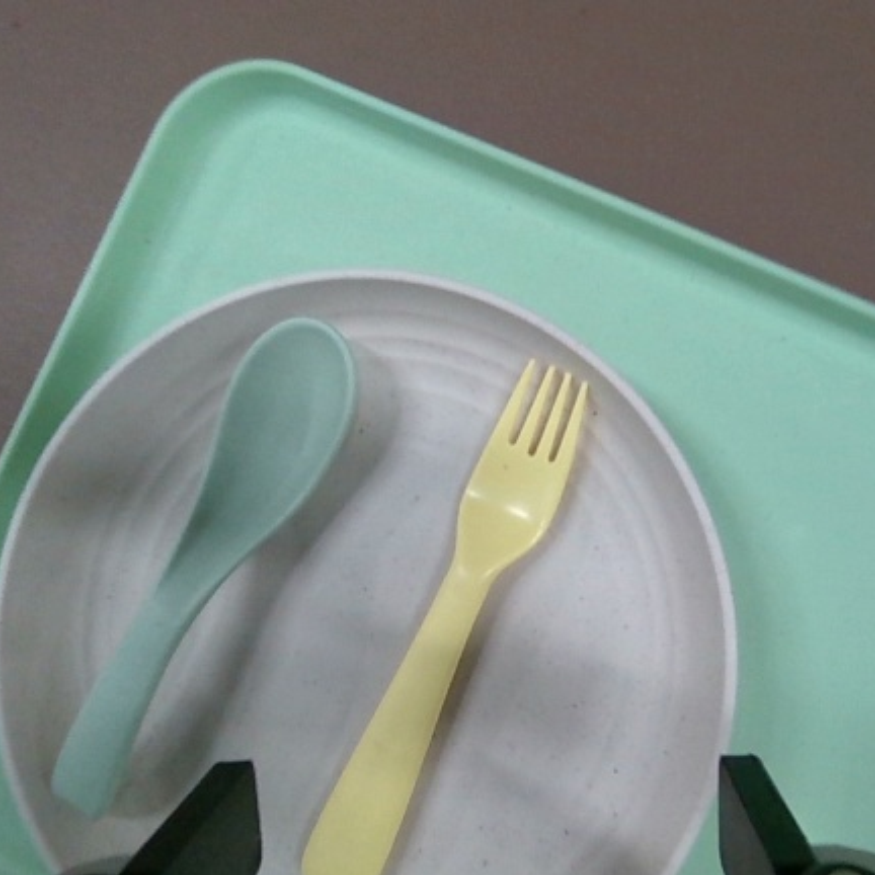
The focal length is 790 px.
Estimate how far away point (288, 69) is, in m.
0.232
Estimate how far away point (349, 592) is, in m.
0.224
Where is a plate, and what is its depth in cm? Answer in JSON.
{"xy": [566, 790], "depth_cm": 21.4}
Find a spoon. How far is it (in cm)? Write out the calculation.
Location: (290, 400)
Endpoints: (85, 814), (329, 326)
Size in the image = √((329 − 85)² + (814 − 326)²) = 546 px
Actual size ≈ 14.5 cm
Depth = focal length × actual size ÷ size in the image = 790 × 14.5 ÷ 546 = 21.0 cm
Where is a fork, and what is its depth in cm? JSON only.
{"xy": [521, 474], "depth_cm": 21.4}
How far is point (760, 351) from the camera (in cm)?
22.0
